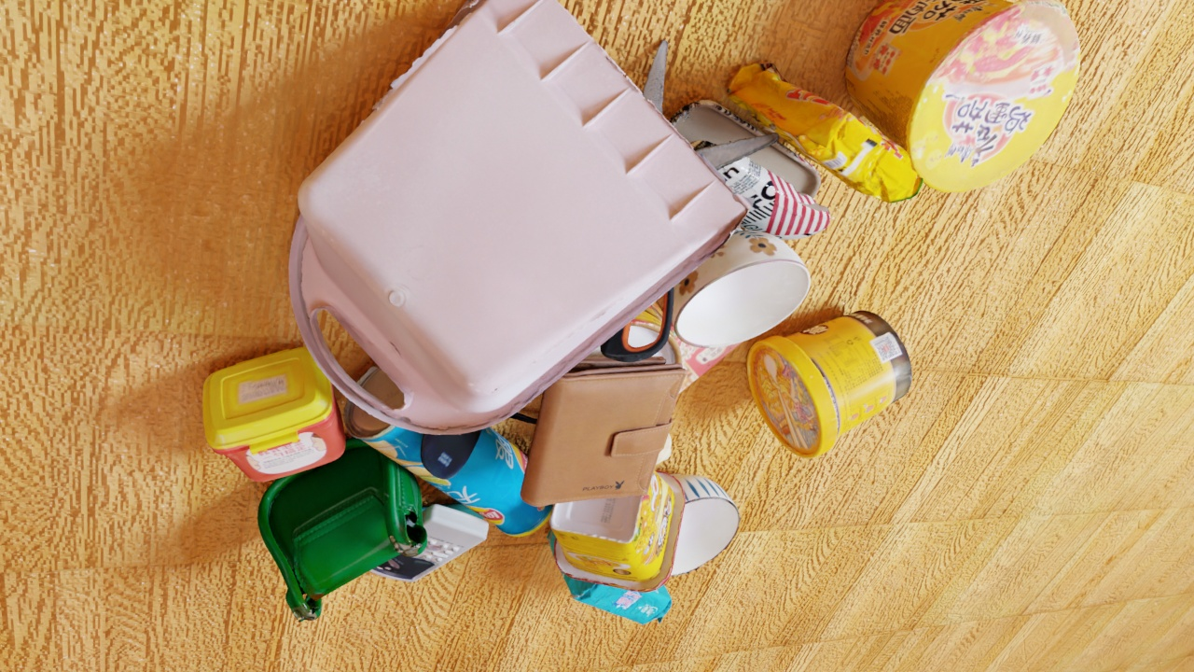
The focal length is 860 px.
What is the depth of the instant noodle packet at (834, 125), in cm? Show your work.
Edges: (736, 72), (917, 193)
Physical size ~ 15.7 cm
Size in pixels = sqrt((917 - 736)**2 + (193 - 72)**2) = 218 px
Distance = focal length * physical size / size in pixels = 860 * 15.7 / 218 = 61.9 cm
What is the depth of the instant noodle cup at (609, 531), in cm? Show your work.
Edges: (550, 524), (681, 524)
Physical size ~ 11.8 cm
Size in pixels = 681 - 550 = 131 px
Distance = focal length * physical size / size in pixels = 860 * 11.8 / 131 = 77.5 cm
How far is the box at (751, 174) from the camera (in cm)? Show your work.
Edges: (710, 100), (795, 239)
Physical size ~ 12.8 cm
Size in pixels = sqrt((795 - 710)**2 + (239 - 100)**2) = 163 px
Distance = focal length * physical size / size in pixels = 860 * 12.8 / 163 = 67.5 cm
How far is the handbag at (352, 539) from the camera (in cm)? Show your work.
Edges: (275, 563), (418, 484)
Physical size ~ 13.5 cm
Size in pixels = sqrt((418 - 275)**2 + (563 - 484)**2) = 163 px
Distance = focal length * physical size / size in pixels = 860 * 13.5 / 163 = 71.2 cm
